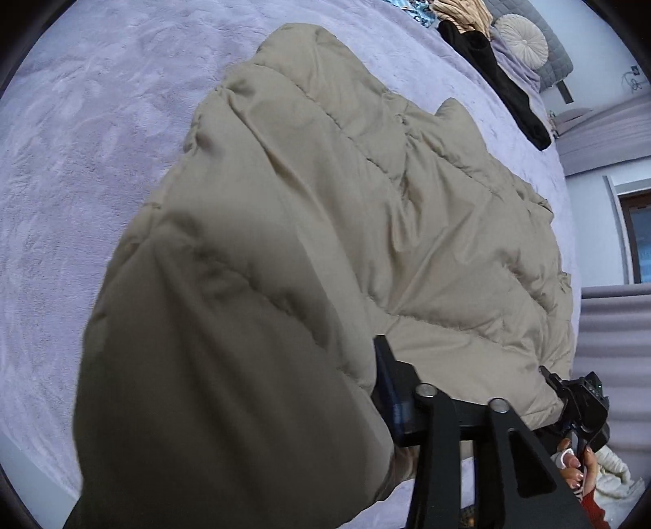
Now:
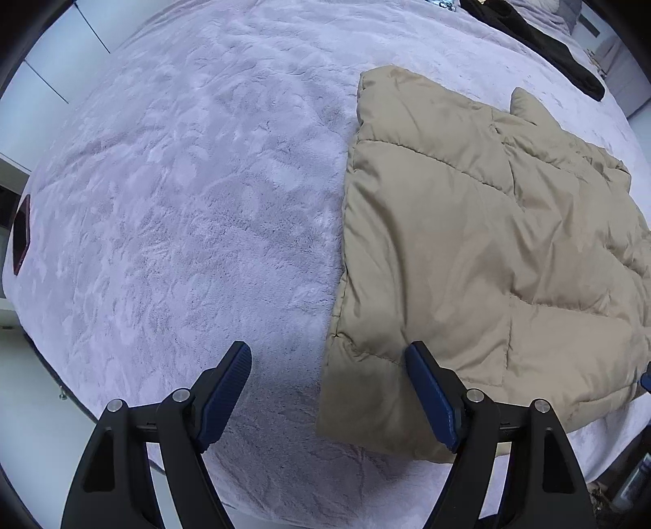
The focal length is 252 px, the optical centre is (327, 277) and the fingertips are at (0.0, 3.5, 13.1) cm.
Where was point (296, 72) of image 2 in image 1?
[222, 27]
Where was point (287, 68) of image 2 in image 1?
[216, 23]
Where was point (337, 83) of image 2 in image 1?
[254, 44]
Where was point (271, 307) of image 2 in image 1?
[88, 260]
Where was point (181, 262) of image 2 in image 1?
[32, 199]
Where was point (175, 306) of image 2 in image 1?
[15, 246]
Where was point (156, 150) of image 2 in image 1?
[64, 80]
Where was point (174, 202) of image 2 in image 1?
[50, 135]
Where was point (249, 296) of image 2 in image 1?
[71, 244]
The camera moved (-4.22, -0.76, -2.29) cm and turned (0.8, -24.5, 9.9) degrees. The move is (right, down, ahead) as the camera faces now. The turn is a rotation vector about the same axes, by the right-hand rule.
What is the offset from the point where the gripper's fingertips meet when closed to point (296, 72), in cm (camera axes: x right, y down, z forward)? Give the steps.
Same point in image 1: (222, 27)
Lens distortion: too large to triangulate
Depth ≈ 19.5 cm
Right of the camera ≈ -3.3 cm
Down from the camera ≈ -21.4 cm
From the fingertips = (right, down, depth) - fingertips = (-3.3, -21.4, 19.5) - (0.0, 3.5, 13.1) = (-3.3, -24.9, 6.4) cm
Between the fingers? no
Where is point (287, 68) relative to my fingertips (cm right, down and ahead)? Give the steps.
Same point in image 1: (216, 23)
Lens distortion: too large to triangulate
Depth ≈ 19.6 cm
Right of the camera ≈ -4.3 cm
Down from the camera ≈ -22.2 cm
From the fingertips = (right, down, depth) - fingertips = (-4.3, -22.2, 19.6) - (0.0, 3.5, 13.1) = (-4.3, -25.7, 6.5) cm
Between the fingers? no
